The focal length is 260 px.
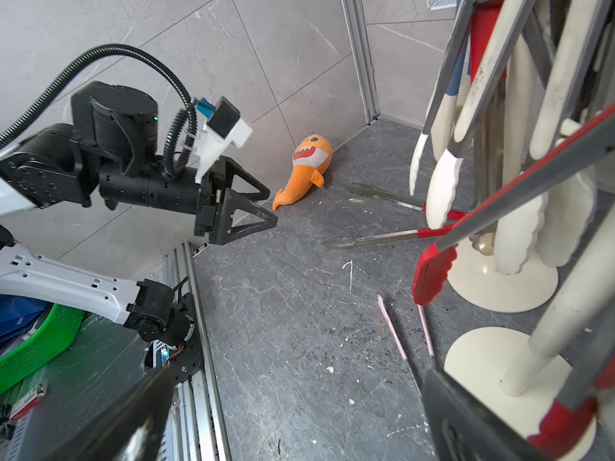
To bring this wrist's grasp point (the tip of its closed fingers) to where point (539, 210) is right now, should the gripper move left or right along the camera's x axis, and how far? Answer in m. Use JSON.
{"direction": "right", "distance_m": 0.171}

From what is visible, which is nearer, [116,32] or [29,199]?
[29,199]

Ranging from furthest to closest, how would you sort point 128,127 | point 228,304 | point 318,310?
point 228,304, point 318,310, point 128,127

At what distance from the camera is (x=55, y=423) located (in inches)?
21.46

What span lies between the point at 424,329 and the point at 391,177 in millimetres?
349

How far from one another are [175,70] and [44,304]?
672 millimetres

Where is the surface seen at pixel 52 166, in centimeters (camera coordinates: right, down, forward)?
(-25.7, -6.0, 25.3)

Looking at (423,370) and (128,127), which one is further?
(423,370)

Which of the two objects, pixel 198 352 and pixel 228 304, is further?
pixel 228 304

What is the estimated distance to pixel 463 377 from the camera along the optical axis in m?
0.339

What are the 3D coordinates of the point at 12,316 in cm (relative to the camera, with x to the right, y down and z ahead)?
(-76.5, 20.8, 64.6)

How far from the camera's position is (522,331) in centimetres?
34.9

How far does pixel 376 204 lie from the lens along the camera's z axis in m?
0.588

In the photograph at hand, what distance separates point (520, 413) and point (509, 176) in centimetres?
25.3

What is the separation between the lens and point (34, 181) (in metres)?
0.259

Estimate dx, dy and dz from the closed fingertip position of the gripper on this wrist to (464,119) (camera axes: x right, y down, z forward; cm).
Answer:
(12.3, -13.0, 10.7)

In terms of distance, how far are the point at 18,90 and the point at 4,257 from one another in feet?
1.088

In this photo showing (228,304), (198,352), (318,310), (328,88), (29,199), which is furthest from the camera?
(328,88)

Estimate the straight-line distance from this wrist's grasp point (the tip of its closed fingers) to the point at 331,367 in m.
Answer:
0.353

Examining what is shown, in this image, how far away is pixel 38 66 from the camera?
48.4 cm

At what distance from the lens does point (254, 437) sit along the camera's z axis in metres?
0.391

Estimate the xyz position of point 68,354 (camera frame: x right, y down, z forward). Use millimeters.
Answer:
(-636, 308, 670)

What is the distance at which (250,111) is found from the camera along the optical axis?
0.702m

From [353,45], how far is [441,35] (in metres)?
0.273

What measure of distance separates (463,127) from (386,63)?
0.603 metres

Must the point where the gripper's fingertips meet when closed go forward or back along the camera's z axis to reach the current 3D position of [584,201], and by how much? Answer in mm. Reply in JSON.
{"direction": "forward", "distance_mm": 103}

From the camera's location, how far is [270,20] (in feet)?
2.046
